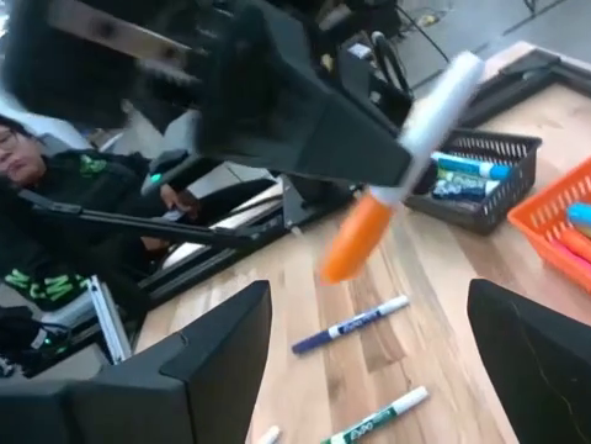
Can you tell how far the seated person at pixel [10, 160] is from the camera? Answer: Approx. 43.7 inches.
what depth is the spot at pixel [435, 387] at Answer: Approx. 12.5 inches.
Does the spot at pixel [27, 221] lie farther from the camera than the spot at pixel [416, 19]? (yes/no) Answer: No.
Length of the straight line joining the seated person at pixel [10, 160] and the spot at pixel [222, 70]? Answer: Approx. 47.7 inches.
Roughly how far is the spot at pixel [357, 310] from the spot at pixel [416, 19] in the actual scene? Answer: Approx. 157.8 inches.
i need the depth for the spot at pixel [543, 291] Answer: Approx. 12.5 inches.
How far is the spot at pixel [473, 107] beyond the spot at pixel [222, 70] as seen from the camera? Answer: Approx. 16.2 inches.
